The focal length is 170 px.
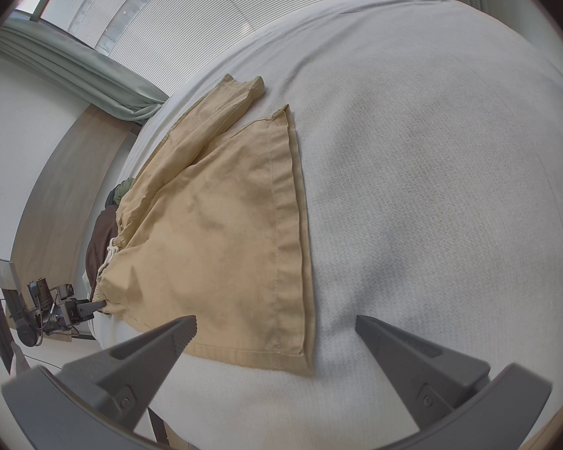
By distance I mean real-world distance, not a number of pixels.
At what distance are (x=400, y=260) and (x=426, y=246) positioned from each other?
0.056 ft

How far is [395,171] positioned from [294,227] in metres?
0.079

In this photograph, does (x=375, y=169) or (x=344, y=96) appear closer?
(x=375, y=169)

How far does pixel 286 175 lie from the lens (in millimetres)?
139

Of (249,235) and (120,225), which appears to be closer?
(249,235)

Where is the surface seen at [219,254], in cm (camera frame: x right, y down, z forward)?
(-5.8, 2.7, 15.4)

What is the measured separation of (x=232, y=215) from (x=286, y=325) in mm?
108

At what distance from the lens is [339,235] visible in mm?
106

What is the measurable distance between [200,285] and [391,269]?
163 mm

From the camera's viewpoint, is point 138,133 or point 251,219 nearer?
point 251,219

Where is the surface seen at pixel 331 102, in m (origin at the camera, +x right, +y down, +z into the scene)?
(0.050, -0.119, 0.144)

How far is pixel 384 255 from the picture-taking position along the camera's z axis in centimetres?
8.9

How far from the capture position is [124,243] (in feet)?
0.889

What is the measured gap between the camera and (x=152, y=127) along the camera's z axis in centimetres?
70.3

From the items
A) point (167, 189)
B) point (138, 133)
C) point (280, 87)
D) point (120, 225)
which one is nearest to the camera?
point (280, 87)

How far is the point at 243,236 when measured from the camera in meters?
0.146

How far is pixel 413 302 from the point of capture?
0.240 ft

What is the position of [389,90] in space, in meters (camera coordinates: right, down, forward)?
(0.099, -0.123, 0.117)

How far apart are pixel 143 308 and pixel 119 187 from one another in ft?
1.578

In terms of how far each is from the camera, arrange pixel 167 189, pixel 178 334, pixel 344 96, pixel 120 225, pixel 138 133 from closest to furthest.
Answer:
1. pixel 178 334
2. pixel 344 96
3. pixel 167 189
4. pixel 120 225
5. pixel 138 133

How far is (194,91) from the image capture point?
1.516 ft

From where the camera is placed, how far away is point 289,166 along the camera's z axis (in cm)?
13.9

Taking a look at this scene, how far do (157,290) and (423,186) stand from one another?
299 millimetres
